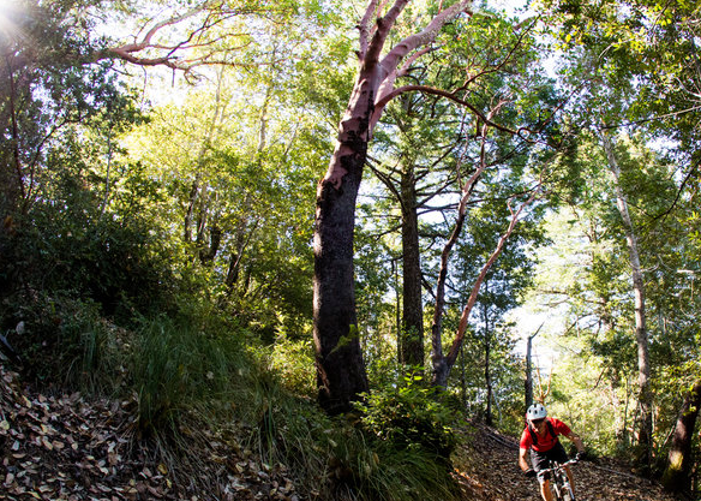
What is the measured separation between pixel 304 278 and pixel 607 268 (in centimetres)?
1114

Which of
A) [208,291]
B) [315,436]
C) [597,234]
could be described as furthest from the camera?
[597,234]

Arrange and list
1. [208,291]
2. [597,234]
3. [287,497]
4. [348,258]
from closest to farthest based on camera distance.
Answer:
[287,497], [348,258], [208,291], [597,234]

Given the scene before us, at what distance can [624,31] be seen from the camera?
5.60 metres

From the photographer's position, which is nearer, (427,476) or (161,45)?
(427,476)

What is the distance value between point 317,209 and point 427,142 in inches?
228

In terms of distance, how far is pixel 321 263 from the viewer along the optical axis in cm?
651

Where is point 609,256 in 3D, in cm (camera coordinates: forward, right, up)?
(1895, 870, -23)

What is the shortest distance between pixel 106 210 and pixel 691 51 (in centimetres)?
735

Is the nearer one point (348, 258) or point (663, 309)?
point (348, 258)

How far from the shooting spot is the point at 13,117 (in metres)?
5.70

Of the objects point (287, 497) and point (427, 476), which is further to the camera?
point (427, 476)

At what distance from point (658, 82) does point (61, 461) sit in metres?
6.79

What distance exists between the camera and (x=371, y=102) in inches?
286

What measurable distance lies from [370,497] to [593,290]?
55.1 ft

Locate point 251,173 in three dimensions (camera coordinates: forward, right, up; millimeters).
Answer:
(11948, -2226, 1703)

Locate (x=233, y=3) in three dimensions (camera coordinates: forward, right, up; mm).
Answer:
(11444, -2491, 5203)

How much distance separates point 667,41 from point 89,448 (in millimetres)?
6715

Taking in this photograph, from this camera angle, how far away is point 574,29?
5296 millimetres

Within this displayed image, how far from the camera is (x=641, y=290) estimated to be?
14672 mm

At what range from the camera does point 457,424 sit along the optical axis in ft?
18.6

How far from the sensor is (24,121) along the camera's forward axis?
238 inches

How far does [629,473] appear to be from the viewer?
40.2 ft
